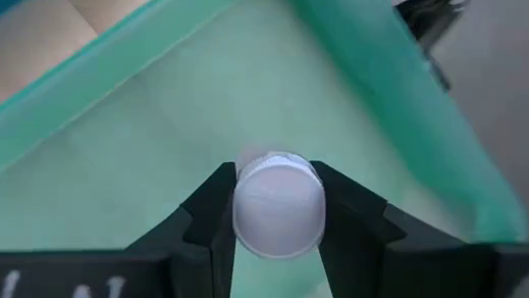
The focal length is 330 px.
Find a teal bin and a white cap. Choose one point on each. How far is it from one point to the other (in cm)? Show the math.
Teal bin: at (268, 57), depth ~ 19.1 cm
White cap: at (279, 200), depth ~ 8.5 cm
Difference in the image plane ~ 5.8 cm
Depth difference = 19.1 - 8.5 = 10.6 cm
Distance = sqrt(difference in the image plane**2 + depth difference**2) = sqrt(5.8**2 + 10.6**2) = 12.1 cm
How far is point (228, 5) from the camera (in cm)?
18.4
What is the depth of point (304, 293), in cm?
20.1
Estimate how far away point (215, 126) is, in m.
0.187
